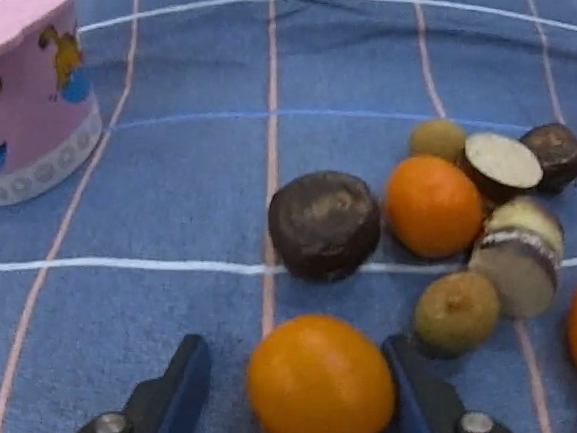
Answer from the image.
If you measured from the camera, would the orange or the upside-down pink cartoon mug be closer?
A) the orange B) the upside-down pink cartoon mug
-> A)
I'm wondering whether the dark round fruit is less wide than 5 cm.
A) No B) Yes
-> B)
